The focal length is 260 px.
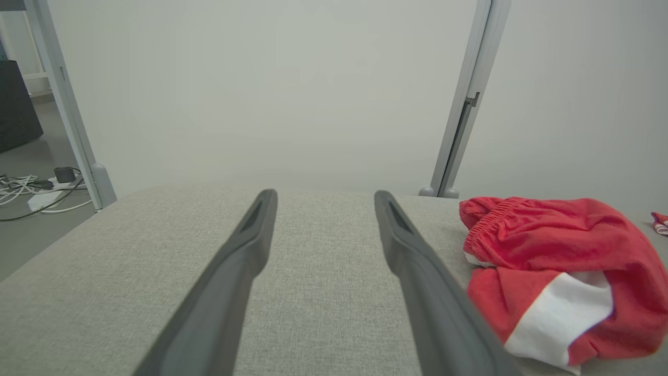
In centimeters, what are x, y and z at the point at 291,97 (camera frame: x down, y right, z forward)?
(-20.7, -10.3, 63.1)

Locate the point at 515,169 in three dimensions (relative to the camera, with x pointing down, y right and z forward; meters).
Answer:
(-0.032, 0.499, 0.691)

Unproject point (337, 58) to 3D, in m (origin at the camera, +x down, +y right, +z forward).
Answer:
(-0.283, 0.010, 0.585)

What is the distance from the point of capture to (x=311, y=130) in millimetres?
667

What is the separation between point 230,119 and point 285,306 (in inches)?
22.13

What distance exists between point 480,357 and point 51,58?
98.6 centimetres

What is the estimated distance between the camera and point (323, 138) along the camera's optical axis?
2.216 feet

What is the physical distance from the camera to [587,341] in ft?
0.522

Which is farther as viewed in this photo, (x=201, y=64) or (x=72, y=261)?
(x=201, y=64)

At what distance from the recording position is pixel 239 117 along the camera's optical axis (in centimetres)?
66.0

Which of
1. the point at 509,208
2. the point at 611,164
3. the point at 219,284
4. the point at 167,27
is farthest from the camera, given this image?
the point at 611,164

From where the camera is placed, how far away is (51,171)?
3.670 ft

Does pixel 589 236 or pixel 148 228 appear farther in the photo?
pixel 148 228

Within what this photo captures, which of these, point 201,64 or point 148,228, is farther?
point 201,64

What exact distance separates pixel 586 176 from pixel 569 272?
740 millimetres

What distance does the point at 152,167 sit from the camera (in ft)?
2.432

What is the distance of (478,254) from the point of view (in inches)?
9.52

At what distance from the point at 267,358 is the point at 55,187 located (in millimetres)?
1378

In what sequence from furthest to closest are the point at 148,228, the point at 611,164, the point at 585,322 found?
the point at 611,164 → the point at 148,228 → the point at 585,322

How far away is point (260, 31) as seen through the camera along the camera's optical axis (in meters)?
0.567

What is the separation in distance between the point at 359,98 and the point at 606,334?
57.0 centimetres

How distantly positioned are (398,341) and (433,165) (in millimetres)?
570

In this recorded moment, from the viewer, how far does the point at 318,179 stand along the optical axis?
734 mm
